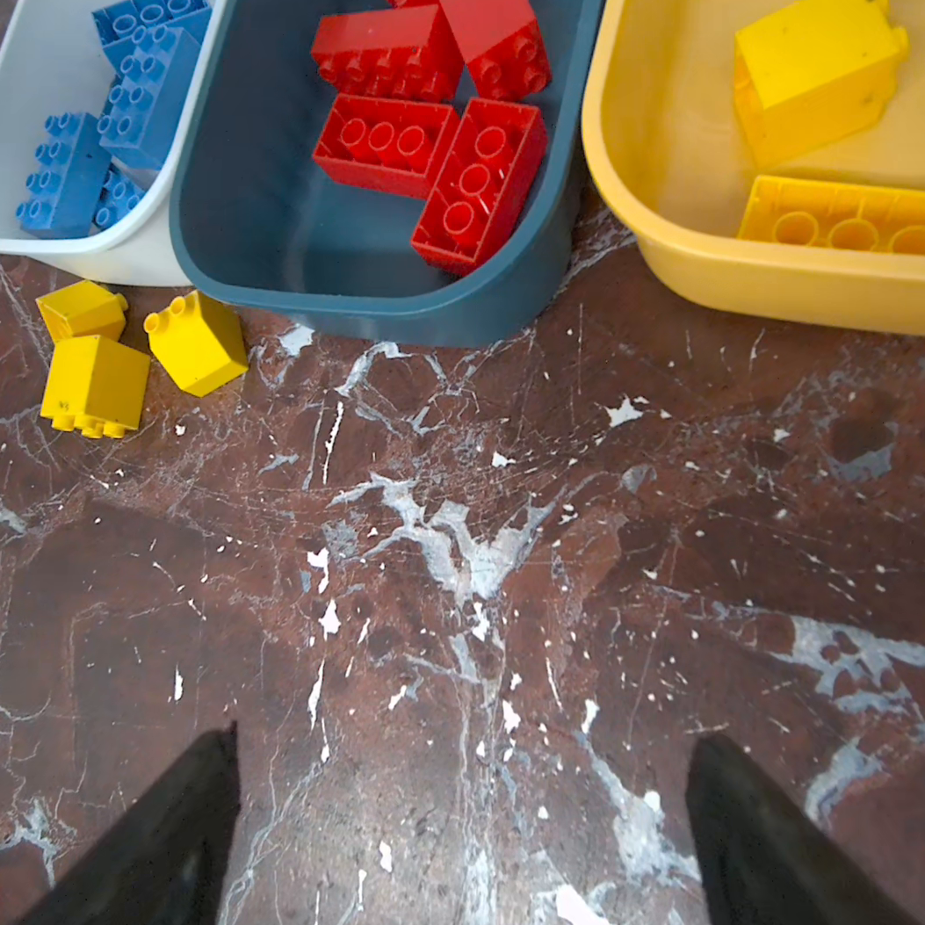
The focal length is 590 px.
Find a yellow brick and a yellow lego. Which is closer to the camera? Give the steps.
Yellow brick: pixel (198, 345), depth: about 27.9 cm
Yellow lego: pixel (819, 56), depth: about 18.8 cm
Comparison: 18.8 < 27.9
Closer to the camera: yellow lego
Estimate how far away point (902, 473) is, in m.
0.185
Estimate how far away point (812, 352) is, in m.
0.202
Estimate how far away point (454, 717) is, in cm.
21.9
